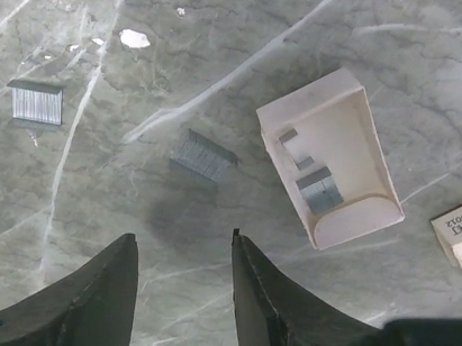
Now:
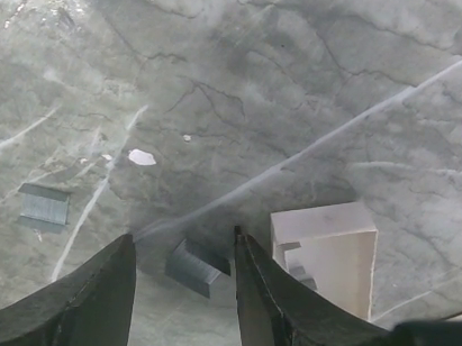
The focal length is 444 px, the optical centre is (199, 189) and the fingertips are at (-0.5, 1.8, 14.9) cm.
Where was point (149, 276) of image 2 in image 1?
[153, 176]
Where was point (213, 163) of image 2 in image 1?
[210, 39]
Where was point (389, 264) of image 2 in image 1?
[403, 145]
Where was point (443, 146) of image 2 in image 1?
[456, 0]
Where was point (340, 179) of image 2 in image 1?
[346, 48]
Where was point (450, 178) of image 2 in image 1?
out of view
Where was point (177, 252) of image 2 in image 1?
[180, 147]
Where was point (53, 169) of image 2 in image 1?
[42, 60]
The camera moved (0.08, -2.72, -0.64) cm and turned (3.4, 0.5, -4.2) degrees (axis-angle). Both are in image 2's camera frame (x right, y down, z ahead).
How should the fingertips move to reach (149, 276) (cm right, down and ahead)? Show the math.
Same point in image 1: (153, 176)
Lens distortion: small
Without the rotation = (153, 176) rotated by (-3.4, -0.5, 4.2) degrees = (149, 199)
Disparity in y = 199 − 276 = -77 px
Pixels from centre = 199 − 189 = 10 px
Depth = (focal length × move down − pixels from centre × move ahead) / disparity = (444 × (-2.72) − 10 × (-0.64)) / (-77) = (-1207.68 − (-6.4)) / (-77) = -1201.28 / (-77) = 15.6 cm
Right of the camera = (x − centre x) × depth / focal length = (149 − 199) × 15.6 / 444 = -1.8 cm
Down from the camera = (y − centre y) × depth / focal length = (276 − 189) × 15.6 / 444 = 3.1 cm
From the fingertips = (right, down, depth) − fingertips = (-1.8, 3.1, 15.6) − (-0.5, 1.8, 14.9) = (-1.3, 1.3, 0.7) cm
Would closing now pinch that exact spot? maybe
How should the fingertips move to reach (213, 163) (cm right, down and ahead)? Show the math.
Same point in image 1: (210, 39)
Lens distortion: small
Without the rotation = (210, 39) rotated by (-3.4, -0.5, 4.2) degrees = (216, 69)
Disparity in y = 69 − 163 = -94 px
Pixels from centre = 69 − 189 = -120 px
Depth = (focal length × move down − pixels from centre × move ahead) / disparity = (444 × (-2.72) − (-120) × (-0.64)) / (-94) = (-1207.68 − 76.8) / (-94) = -1284.48 / (-94) = 13.7 cm
Right of the camera = (x − centre x) × depth / focal length = (213 − 199) × 13.7 / 444 = 0.4 cm
Down from the camera = (y − centre y) × depth / focal length = (163 − 189) × 13.7 / 444 = -0.8 cm
From the fingertips = (right, down, depth) − fingertips = (0.4, -0.8, 13.7) − (-0.5, 1.8, 14.9) = (0.9, -2.6, -1.2) cm
Would closing now pinch that exact spot? no
